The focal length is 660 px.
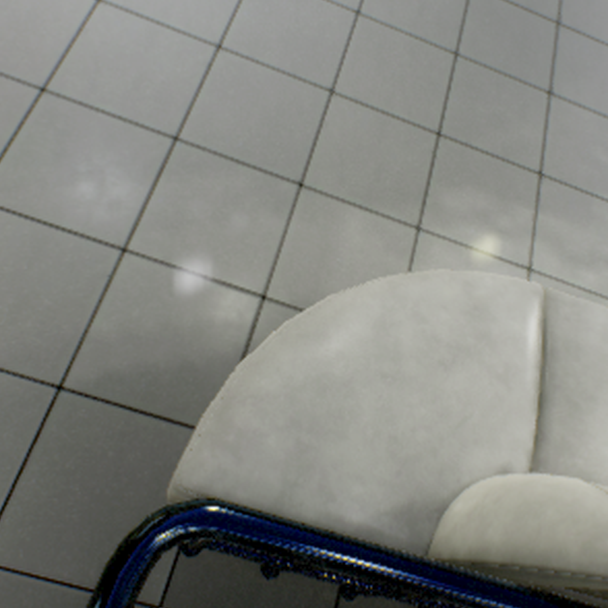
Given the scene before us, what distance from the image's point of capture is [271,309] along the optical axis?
236 centimetres

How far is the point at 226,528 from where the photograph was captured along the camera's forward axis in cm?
114

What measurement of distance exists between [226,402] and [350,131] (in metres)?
1.50

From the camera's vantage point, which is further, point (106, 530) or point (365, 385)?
point (106, 530)

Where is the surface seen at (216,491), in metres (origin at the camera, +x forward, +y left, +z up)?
(1.54, 0.19, -0.41)

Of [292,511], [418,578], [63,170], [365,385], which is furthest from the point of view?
[63,170]

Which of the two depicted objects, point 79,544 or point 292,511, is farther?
point 79,544

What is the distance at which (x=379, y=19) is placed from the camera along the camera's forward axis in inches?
117

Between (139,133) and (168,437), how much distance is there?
1128mm

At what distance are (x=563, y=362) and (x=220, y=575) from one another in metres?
1.18

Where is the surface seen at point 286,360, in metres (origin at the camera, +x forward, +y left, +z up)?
(1.66, 0.04, -0.14)

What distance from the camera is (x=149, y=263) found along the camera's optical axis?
7.62 ft

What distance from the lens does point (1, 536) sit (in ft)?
6.41

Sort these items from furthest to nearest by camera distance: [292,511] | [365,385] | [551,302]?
[551,302], [365,385], [292,511]

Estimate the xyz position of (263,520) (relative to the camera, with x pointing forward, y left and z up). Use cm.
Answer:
(116, 6, -36)

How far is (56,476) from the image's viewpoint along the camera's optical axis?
203 cm

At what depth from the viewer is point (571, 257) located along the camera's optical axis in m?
2.73

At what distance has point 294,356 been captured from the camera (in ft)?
5.46

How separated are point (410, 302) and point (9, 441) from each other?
1.24m

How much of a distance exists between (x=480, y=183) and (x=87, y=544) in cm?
198

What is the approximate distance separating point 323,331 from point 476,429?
462 mm

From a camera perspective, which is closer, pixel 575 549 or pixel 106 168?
pixel 575 549

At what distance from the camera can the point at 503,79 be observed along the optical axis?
3025 mm
